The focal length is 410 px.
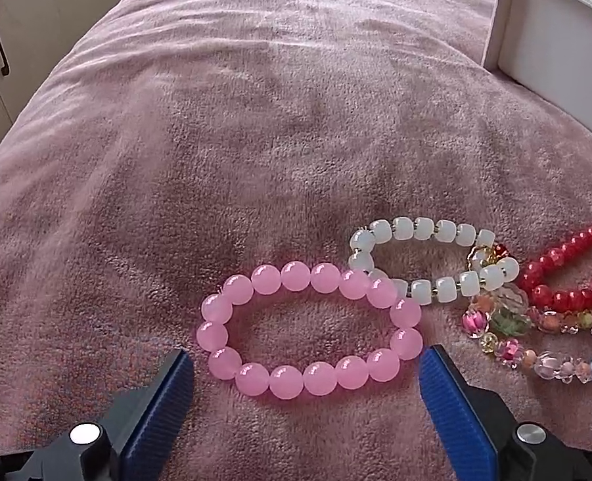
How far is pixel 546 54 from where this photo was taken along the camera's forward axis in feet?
0.787

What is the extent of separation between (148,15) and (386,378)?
0.366 metres

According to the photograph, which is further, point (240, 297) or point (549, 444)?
point (240, 297)

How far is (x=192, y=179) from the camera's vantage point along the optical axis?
187mm

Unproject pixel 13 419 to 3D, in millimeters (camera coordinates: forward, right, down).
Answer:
(110, -104, 65)

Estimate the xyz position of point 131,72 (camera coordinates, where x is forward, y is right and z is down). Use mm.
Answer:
(254, -118, -120)

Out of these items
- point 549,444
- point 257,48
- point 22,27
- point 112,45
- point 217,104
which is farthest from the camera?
point 22,27

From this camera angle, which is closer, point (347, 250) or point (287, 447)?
point (287, 447)

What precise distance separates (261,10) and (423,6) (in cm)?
16.7

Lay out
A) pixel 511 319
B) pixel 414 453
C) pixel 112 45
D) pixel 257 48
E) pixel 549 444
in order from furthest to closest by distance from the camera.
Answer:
pixel 112 45 > pixel 257 48 > pixel 511 319 > pixel 414 453 > pixel 549 444

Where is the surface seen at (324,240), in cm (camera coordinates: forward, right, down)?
(17.3, 1.2, 0.0)

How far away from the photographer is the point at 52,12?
0.812 m

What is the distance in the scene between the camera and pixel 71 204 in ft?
0.578

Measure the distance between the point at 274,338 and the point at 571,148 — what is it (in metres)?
0.229

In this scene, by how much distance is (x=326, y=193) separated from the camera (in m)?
0.187

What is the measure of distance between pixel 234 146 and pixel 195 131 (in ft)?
0.083

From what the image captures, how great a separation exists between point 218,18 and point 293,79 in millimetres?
129

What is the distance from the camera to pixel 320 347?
0.145m

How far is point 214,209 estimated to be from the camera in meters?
0.179

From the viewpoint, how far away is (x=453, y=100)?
237 millimetres

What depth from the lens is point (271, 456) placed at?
118 mm

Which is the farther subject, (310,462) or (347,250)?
(347,250)

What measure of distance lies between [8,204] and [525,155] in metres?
0.296
